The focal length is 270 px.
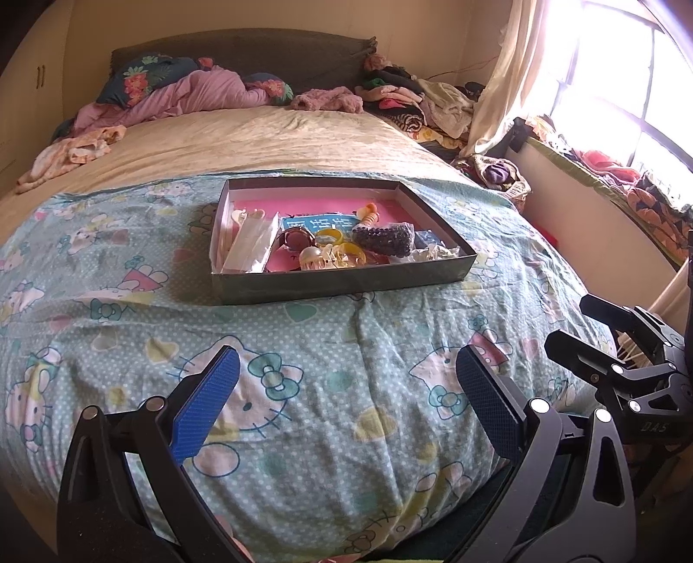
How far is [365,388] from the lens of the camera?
0.201m

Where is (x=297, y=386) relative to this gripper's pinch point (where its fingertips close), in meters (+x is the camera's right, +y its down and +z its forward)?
(-0.037, 0.049, 0.060)

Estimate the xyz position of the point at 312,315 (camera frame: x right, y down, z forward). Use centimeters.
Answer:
(-3.1, 3.6, 24.3)

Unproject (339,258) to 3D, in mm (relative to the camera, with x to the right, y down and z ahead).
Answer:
(-7, -19, 276)

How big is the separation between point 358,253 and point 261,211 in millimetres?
120

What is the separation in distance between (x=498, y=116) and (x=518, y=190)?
0.565 metres

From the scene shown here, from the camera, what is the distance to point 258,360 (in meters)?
0.198

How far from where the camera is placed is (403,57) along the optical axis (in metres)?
1.696

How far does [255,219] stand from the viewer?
0.901 ft

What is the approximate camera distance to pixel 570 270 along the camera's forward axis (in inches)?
16.84

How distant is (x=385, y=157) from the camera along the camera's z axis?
2.357 feet

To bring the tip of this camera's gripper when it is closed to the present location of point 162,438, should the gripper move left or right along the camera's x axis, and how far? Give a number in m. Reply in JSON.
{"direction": "left", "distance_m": 0.048}

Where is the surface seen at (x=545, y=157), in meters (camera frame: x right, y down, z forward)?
(1.369, -0.817, 1.318)

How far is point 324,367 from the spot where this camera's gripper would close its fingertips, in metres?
0.088

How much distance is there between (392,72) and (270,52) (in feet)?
3.019

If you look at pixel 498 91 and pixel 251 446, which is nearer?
pixel 251 446

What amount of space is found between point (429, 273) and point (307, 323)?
0.146m

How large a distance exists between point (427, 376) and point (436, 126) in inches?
70.83

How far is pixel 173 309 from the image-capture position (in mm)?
203

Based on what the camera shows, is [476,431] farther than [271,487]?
Yes

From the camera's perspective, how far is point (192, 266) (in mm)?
259

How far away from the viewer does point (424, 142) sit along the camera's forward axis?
1562 millimetres

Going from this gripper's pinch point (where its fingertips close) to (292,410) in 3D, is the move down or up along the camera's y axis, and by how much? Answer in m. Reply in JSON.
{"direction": "down", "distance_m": 0.063}

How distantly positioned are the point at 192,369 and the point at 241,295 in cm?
7.9

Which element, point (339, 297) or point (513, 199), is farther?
point (513, 199)

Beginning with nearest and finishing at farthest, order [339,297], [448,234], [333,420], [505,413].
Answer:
[505,413] → [333,420] → [339,297] → [448,234]

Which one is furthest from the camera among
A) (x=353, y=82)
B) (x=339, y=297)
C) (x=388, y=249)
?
(x=353, y=82)
